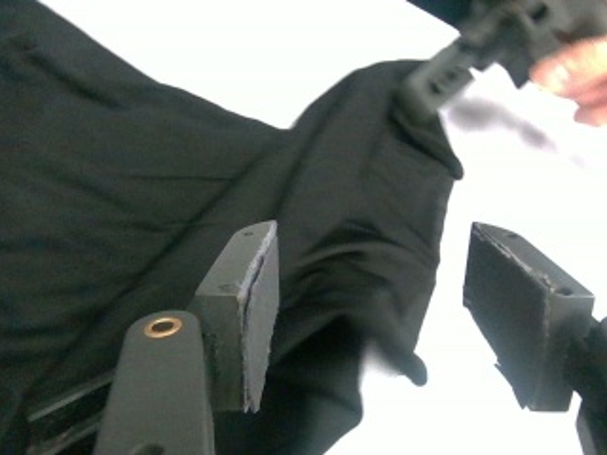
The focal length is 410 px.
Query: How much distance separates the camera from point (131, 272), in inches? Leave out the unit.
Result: 5.8
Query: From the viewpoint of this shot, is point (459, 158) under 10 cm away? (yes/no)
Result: no
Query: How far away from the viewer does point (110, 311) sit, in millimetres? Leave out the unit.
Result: 132
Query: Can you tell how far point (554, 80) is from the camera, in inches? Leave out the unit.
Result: 8.1
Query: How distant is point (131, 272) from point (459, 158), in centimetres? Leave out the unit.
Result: 18.6
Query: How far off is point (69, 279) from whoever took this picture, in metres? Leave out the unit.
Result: 0.143
